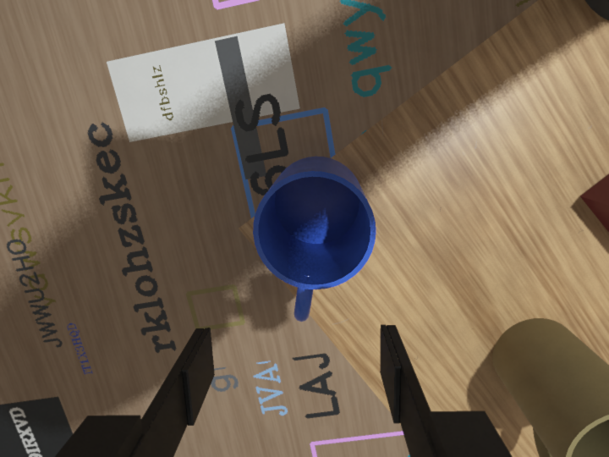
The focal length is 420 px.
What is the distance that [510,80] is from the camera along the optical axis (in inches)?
11.13

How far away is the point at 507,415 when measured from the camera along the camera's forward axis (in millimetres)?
352

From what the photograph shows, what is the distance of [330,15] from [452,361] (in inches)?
11.00

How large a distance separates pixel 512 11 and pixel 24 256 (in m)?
0.402

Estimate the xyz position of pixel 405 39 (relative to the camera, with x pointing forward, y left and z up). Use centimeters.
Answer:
(27.9, -6.8, 12.7)

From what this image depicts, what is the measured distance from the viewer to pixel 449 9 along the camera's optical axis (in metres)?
0.273

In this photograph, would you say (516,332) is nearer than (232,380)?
Yes

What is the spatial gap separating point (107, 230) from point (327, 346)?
0.199 meters

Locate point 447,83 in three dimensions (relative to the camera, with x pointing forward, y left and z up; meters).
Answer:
(0.285, -0.098, 0.100)

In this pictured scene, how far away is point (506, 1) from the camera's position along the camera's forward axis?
27.0 centimetres

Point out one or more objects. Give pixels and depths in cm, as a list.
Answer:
- mug (314, 228): 31.2 cm

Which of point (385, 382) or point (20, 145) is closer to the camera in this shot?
point (385, 382)

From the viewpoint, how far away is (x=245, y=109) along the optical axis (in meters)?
0.296

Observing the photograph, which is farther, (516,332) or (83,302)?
(83,302)

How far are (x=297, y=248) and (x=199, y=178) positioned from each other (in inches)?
3.60

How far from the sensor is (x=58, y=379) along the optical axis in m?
0.364

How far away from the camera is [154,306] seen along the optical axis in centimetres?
34.1

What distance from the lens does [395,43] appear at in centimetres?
28.0
